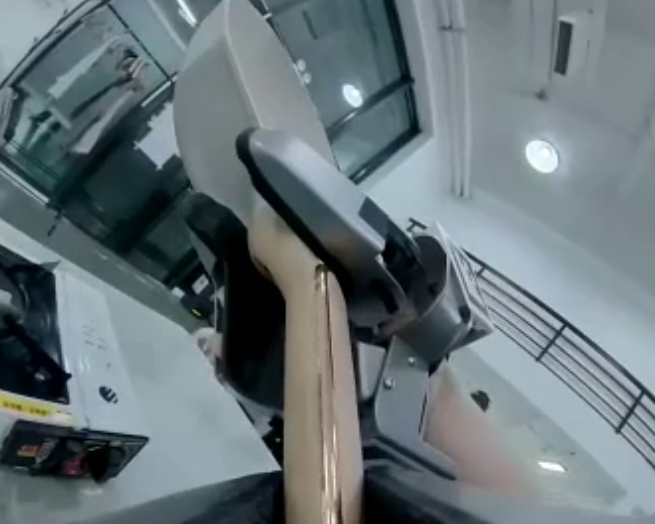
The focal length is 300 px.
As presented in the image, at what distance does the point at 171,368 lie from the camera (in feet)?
1.800

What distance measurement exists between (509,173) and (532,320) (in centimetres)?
243.8

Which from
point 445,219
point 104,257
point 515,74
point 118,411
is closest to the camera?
point 118,411

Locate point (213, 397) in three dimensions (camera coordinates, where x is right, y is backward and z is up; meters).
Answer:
(-0.255, -0.589, -0.293)

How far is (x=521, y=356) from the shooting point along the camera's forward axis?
346.5 cm

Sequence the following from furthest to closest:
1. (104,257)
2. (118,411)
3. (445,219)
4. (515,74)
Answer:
(445,219) > (515,74) > (104,257) > (118,411)

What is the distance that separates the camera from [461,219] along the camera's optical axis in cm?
497.5

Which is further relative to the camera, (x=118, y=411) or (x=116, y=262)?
(x=116, y=262)

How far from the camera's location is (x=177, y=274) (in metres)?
3.332

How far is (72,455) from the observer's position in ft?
0.500

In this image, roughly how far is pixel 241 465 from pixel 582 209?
540.8 cm

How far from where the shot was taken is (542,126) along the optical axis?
3.824 metres

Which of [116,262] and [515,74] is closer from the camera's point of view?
[116,262]

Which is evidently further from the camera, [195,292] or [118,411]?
[195,292]

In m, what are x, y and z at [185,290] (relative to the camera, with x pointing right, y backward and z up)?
(-1.713, -3.421, -0.305)

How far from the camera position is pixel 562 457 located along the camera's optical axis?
10.126 feet

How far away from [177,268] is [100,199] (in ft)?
3.874

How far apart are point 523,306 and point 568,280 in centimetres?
90.1

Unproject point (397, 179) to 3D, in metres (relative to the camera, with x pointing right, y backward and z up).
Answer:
(1.042, -4.483, 1.252)

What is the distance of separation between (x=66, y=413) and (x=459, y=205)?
572.5 centimetres

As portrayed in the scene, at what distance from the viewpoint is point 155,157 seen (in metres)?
2.597

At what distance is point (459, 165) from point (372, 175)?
1.642 meters

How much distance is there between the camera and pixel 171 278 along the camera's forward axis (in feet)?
10.857
